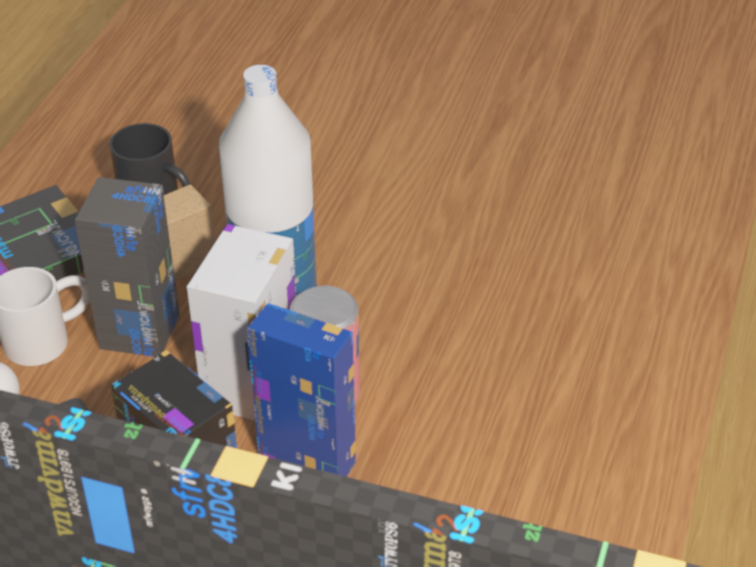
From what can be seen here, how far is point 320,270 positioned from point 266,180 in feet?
0.823

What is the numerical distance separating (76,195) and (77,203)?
0.016 metres

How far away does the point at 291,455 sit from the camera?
4.566ft

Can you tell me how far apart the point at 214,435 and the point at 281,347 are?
0.329 ft

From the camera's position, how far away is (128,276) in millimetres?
1450

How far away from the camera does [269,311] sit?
1.314 metres

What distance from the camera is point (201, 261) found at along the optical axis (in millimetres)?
1617

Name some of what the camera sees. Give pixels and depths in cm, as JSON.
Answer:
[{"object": "box", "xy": [128, 266], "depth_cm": 144.0}]

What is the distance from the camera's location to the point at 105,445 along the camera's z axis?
73.5 centimetres

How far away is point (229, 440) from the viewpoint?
1.272m

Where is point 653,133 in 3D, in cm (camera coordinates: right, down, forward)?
(34.0, -18.5, 180.4)

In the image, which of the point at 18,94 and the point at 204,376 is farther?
the point at 18,94

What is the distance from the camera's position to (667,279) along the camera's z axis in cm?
160.9

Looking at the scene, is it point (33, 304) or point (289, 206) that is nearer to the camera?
point (289, 206)

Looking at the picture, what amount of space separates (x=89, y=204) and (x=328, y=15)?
2.234 feet

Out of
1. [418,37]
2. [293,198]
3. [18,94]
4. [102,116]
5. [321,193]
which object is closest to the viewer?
[293,198]

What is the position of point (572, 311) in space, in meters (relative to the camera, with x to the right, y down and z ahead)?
(0.209, 0.030, 1.572)

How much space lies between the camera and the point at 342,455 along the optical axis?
54.01 inches
